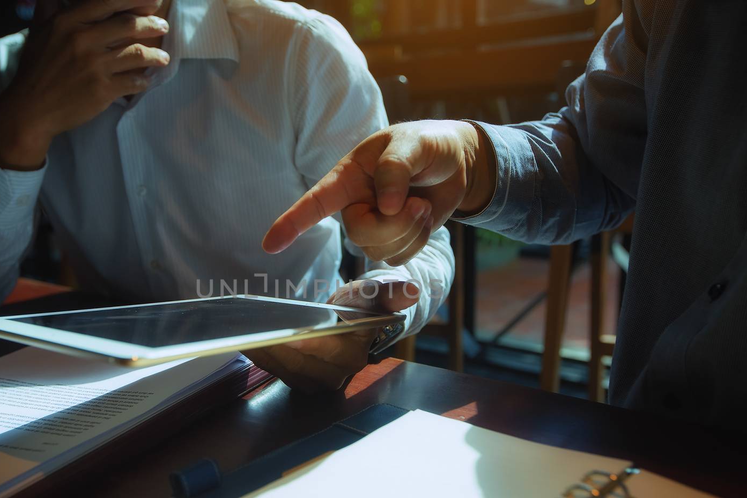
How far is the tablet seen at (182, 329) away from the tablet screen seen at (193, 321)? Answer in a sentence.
The straight-line distance between the tablet seen at (182, 329) and the tablet screen seen at (193, 321) is 0.027 m.
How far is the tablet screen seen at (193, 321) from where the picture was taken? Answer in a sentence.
The tablet screen seen at (193, 321) is at a depth of 0.457 m.
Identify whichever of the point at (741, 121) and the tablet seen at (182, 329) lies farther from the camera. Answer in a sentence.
Measured from the camera, the farther of the point at (741, 121) and the tablet seen at (182, 329) is the point at (741, 121).
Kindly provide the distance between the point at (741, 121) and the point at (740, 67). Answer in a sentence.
The estimated distance from the point at (740, 67) to the point at (741, 121) is 0.040 m.
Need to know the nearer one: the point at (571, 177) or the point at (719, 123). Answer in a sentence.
In the depth comparison of the point at (571, 177) and the point at (719, 123), the closer one is the point at (719, 123).
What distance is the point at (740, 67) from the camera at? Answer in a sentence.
From where the picture was taken, the point at (740, 67) is about 0.533 m away.
